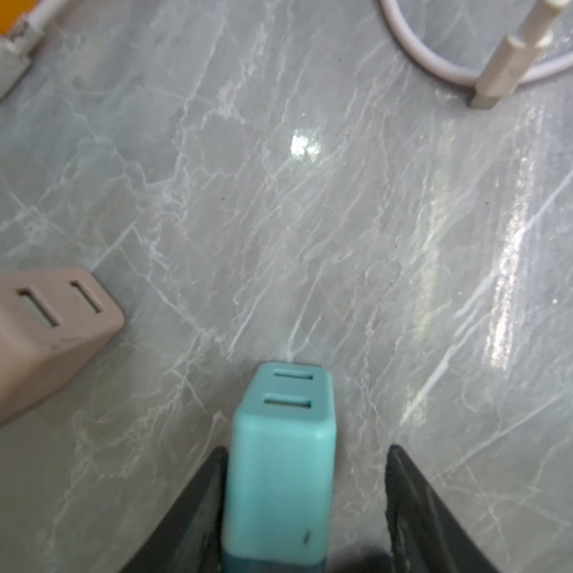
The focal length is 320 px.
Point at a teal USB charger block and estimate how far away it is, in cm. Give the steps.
Pixel: (282, 440)
Opposite edges: (229, 464), (333, 473)
Apparent size = √((333 - 229)² + (473 - 464)²) = 104 px
Physical size ≈ 2.4 cm
Depth = focal length · physical size / apparent size = 320 · 2.4 / 104 = 7.4 cm
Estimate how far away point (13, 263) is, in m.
0.115
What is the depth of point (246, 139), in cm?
10.6
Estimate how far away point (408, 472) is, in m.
0.081
